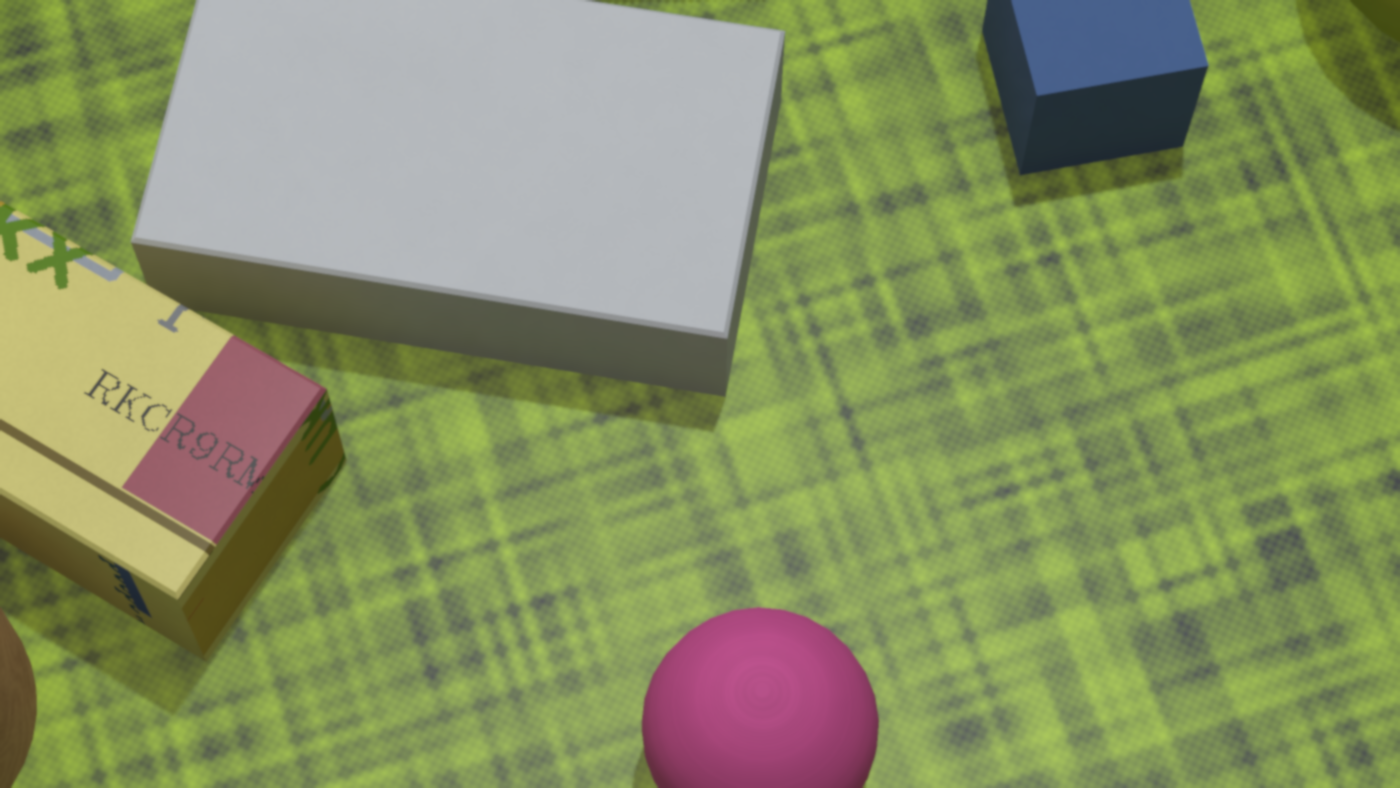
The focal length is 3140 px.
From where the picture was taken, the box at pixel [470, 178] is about 573 millimeters away.
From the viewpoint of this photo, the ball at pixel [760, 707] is 522 millimeters away.
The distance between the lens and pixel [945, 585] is 573 millimeters.
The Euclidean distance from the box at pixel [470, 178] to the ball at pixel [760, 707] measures 117 millimeters.
